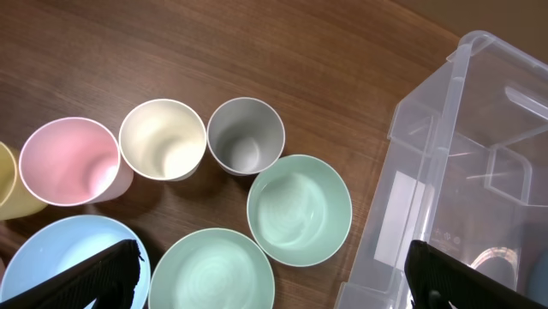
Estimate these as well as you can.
Query: how far r the fingers from the blue bowl at <80, 235>
A rough figure will do. Tell me briefly.
Result: I'd put it at 280 millimetres.
Query: Please estimate the fingertips' distance from the yellow cup at <20, 204>. A rough figure will do. Tell me briefly.
Result: The yellow cup at <20, 204> is 260 millimetres away.
Query: Looking at the image, is the pink cup at <77, 172> situated on the gripper's left or right? Tell me briefly.
Result: Left!
